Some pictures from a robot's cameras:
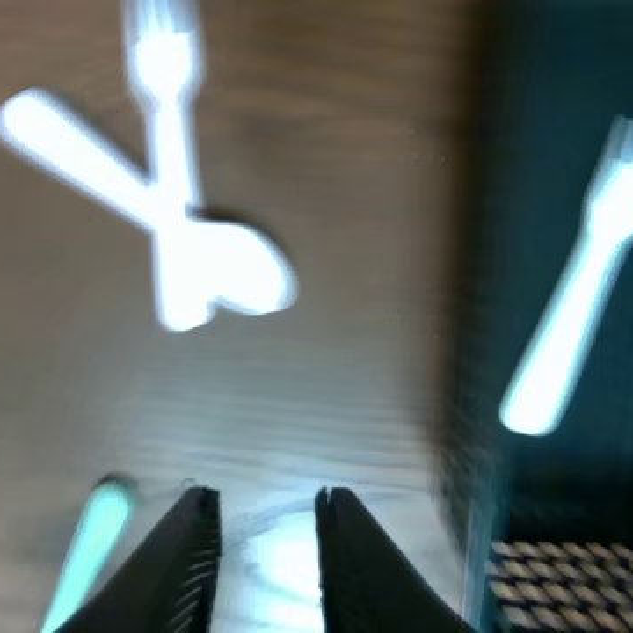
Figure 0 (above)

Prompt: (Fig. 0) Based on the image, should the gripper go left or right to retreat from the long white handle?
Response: left

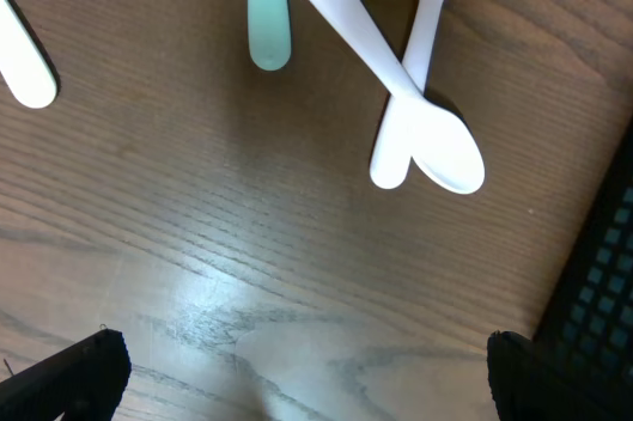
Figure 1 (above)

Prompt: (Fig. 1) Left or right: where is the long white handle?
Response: left

